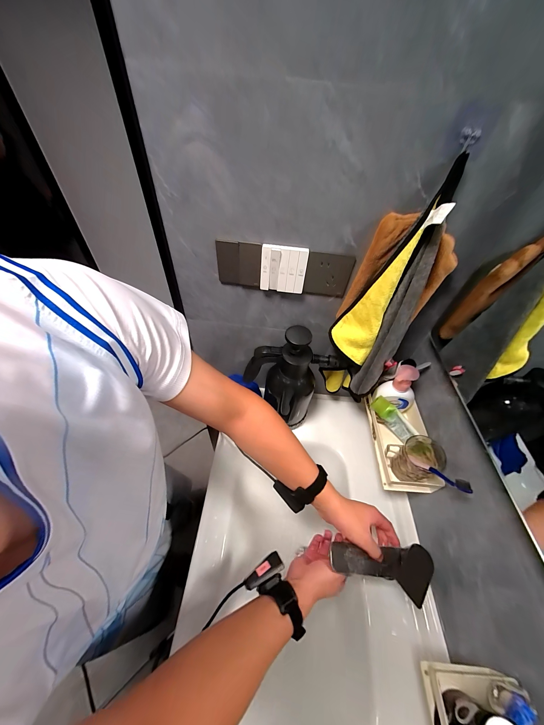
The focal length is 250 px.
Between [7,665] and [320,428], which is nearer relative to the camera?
[7,665]

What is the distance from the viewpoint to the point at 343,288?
0.503m

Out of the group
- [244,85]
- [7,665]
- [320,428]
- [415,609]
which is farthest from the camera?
[320,428]

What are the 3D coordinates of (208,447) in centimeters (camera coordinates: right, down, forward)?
(-38.5, 51.9, 150.5)

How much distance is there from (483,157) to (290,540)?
2.502 ft

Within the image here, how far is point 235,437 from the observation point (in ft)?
1.375

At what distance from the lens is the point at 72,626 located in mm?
241

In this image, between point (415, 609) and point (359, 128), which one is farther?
point (415, 609)

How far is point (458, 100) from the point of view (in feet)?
0.985

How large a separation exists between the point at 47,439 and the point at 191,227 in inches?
15.43

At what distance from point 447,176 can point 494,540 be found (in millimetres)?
544

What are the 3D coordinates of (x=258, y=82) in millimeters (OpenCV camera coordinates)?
(-16, -346, 304)

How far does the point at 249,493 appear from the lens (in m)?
0.621

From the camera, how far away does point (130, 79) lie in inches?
12.39

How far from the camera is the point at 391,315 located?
1.525 feet

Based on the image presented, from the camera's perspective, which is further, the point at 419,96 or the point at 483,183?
the point at 483,183

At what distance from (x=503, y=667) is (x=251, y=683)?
35.0 cm

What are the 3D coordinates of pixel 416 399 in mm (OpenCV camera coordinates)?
(341, 87, 584)

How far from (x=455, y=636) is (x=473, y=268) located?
64.1 centimetres

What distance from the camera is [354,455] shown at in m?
0.661

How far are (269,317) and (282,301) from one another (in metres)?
0.055

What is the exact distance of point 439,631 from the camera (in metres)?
0.443

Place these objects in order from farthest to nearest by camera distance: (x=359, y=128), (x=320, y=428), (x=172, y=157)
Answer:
(x=320, y=428) → (x=172, y=157) → (x=359, y=128)
